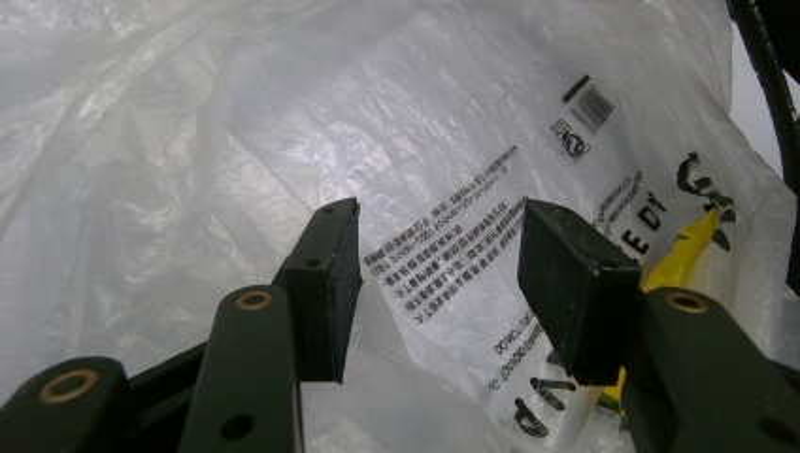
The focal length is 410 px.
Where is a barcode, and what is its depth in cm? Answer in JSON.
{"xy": [589, 108], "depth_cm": 22.8}
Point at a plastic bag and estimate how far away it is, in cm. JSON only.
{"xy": [204, 116], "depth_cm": 13.7}
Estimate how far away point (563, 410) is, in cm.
13.9
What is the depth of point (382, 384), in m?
0.123
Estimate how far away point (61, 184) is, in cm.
11.3
